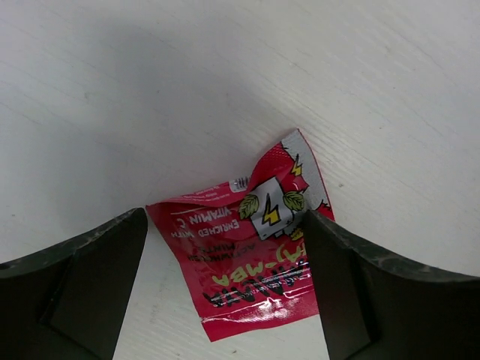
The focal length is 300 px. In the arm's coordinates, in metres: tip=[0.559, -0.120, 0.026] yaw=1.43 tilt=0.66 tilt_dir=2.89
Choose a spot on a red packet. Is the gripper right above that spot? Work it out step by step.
Red packet: at (234, 234)
Going straight down, the gripper lands at: (223, 215)
Error right in the picture ≈ 0.005 m
Error up in the picture ≈ -0.005 m
Picture right, in the arm's axes = (cos(yaw), sin(yaw)) = (cos(1.43), sin(1.43)) = (0.140, 0.990)
Picture up, in the arm's axes = (-sin(yaw), cos(yaw)) = (-0.990, 0.140)
Move = error right × picture right + error up × picture up = 0.005 × (0.140, 0.990) + (-0.005) × (-0.990, 0.140) = (0.006, 0.004) m
Target = tip + move = (0.559, -0.120) + (0.006, 0.004) = (0.565, -0.116) m
Length of the move = √(0.006² + 0.004²) = 0.007 m
Lined up (within 0.02 m)? 0.007 < 0.02, so yes
